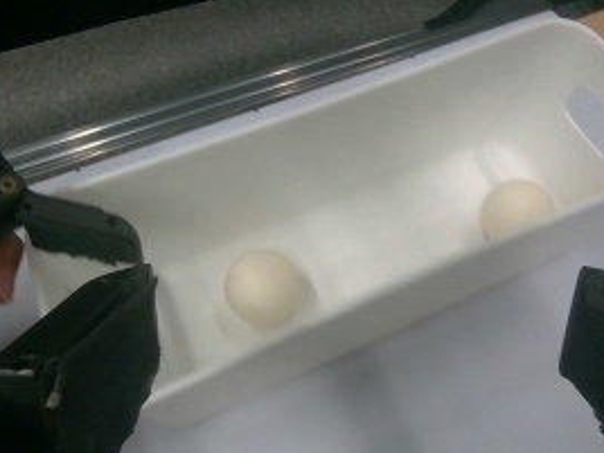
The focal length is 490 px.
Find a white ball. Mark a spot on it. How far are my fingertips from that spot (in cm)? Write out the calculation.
Where the fingertips would meet: pixel (348, 294), depth ≈ 11.2 cm
White ball: pixel (262, 280), depth ≈ 25.9 cm
Forward = object depth - fingertip depth = 25.9 - 11.2 = 14.7 cm
Right of the fingertips ≈ -3.4 cm
Down from the fingertips ≈ 0.2 cm
Total distance = √(forward² + right² + down²) = √(14.7² + (-3.4)² + 0.2²) = 15.1 cm
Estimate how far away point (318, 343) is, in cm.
20.9
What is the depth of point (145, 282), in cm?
8.6
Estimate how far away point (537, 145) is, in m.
0.294
